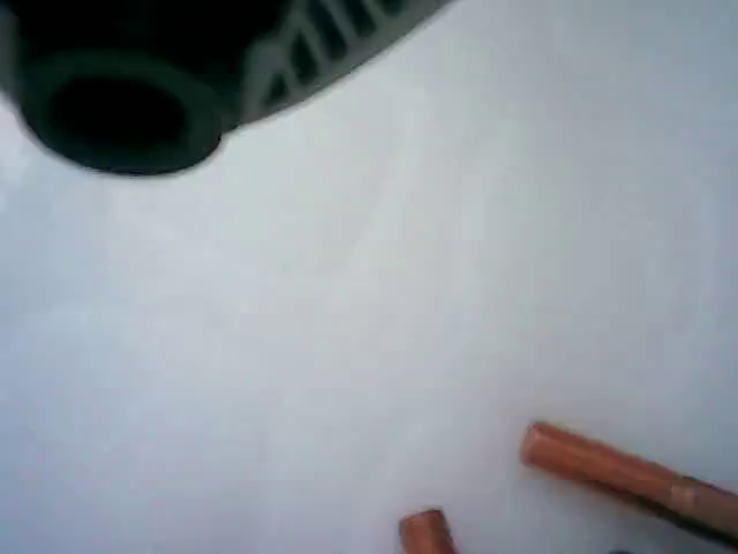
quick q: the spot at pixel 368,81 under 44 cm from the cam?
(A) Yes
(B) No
(A) Yes
